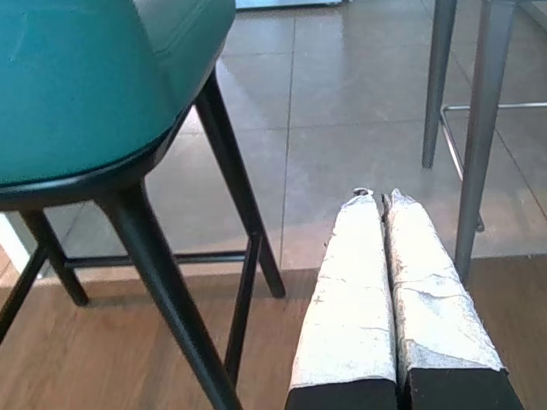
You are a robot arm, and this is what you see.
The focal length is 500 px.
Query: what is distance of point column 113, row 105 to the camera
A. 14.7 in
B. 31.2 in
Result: A
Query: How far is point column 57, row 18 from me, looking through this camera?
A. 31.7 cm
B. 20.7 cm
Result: A
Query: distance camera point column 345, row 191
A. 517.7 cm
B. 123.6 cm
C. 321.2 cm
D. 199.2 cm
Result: B
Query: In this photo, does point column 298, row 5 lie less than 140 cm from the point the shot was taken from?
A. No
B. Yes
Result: A
